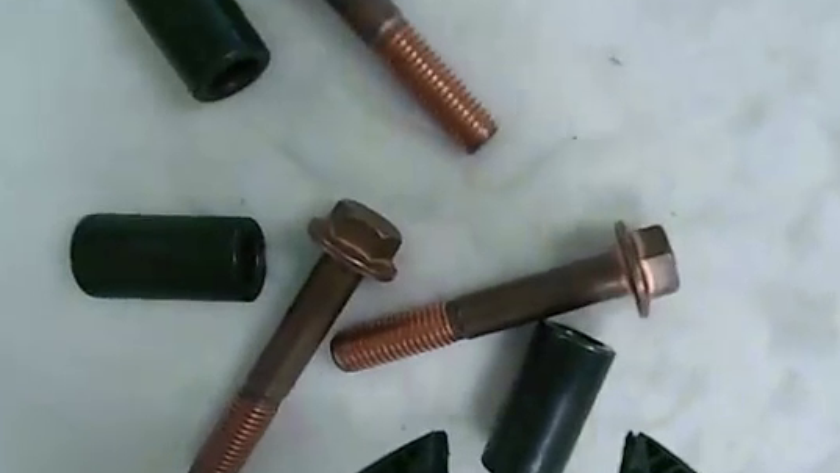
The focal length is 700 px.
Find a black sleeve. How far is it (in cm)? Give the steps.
Pixel: (548, 395)
Edges: (510, 394), (582, 424)
Size in the image = √((582 − 510)² + (424 − 394)²) = 78 px
Physical size ≈ 1.6 cm
Distance from the camera = focal length × physical size / size in the image = 700 × 1.6 / 78 = 14.4 cm
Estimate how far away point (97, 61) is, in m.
0.149
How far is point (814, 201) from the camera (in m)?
0.147
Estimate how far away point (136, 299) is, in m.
0.159
